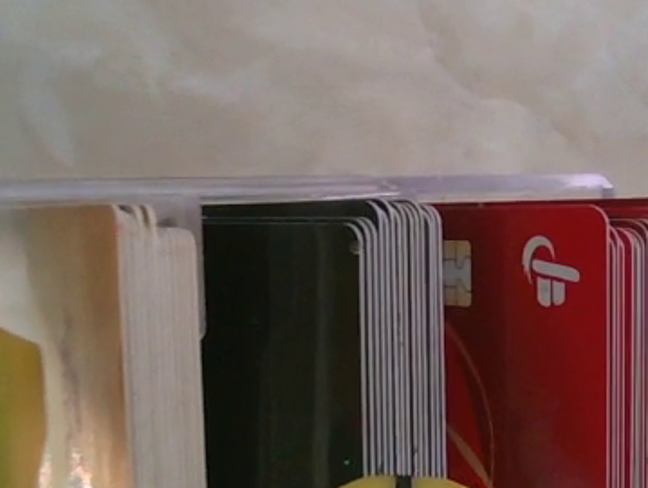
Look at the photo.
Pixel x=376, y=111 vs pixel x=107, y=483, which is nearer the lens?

Pixel x=107, y=483.

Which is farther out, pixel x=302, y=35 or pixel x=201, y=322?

Pixel x=302, y=35.

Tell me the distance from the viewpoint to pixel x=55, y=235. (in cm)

~15.6cm.

